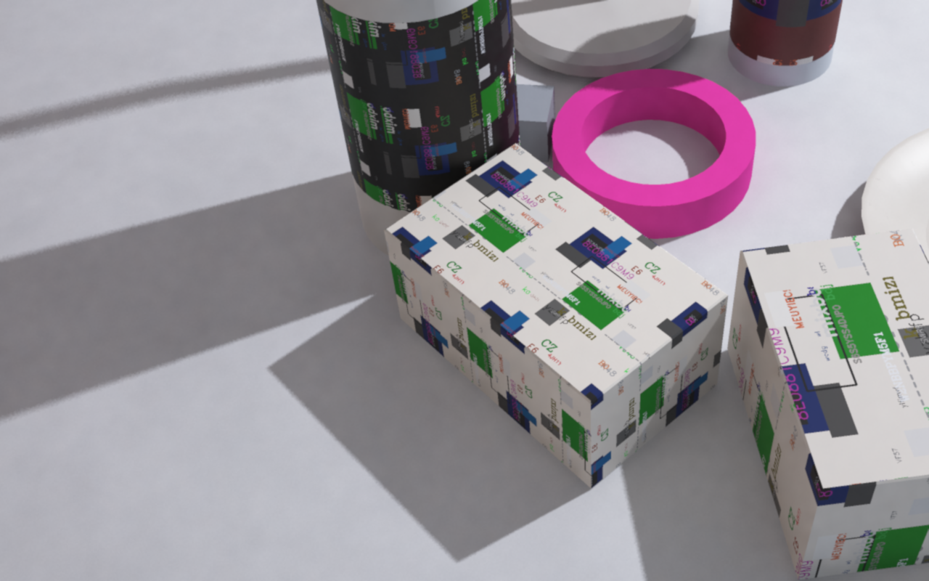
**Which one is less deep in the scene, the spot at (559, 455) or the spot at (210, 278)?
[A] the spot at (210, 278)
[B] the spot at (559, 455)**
[B] the spot at (559, 455)

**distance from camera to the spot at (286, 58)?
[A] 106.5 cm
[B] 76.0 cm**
[B] 76.0 cm

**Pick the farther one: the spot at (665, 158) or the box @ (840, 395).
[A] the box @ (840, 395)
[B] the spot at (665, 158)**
[B] the spot at (665, 158)

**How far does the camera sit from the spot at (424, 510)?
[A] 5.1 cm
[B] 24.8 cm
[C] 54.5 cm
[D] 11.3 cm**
[C] 54.5 cm

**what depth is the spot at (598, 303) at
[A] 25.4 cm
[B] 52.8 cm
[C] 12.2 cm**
[B] 52.8 cm

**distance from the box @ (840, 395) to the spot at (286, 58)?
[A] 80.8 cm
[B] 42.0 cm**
[B] 42.0 cm

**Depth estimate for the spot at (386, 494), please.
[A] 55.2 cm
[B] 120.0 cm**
[A] 55.2 cm

